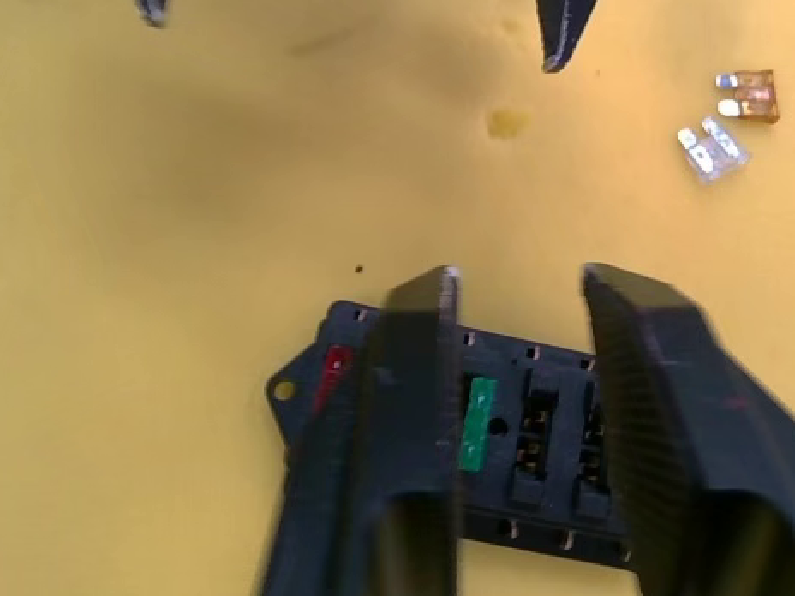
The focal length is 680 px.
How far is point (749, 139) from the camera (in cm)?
21.7
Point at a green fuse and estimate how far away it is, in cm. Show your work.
Position in the image: (484, 387)
Opposite edges: (469, 471), (484, 378)
Apparent size = sqrt((484 - 469)**2 + (471 - 378)**2) = 94 px
Real size ~ 2.0 cm
Distance from the camera = focal length * real size / apparent size = 680 * 2.0 / 94 = 14.5 cm
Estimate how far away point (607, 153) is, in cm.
20.9
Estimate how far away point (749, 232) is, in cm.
20.7
